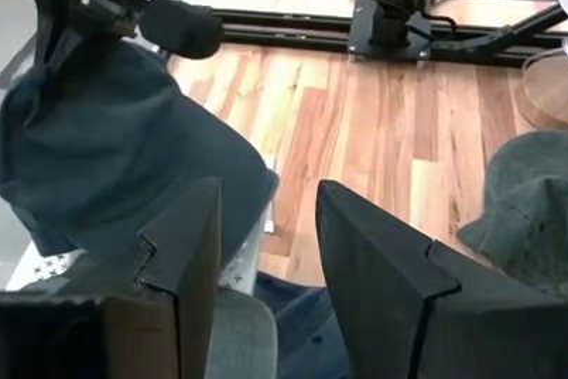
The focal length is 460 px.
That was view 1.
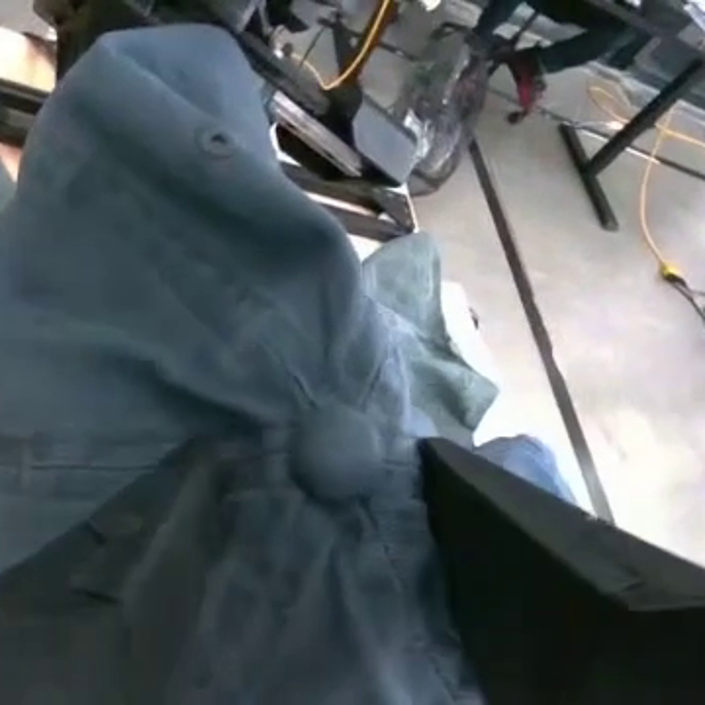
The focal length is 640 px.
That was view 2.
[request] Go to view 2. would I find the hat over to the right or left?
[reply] Left
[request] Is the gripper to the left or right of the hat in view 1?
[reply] Right
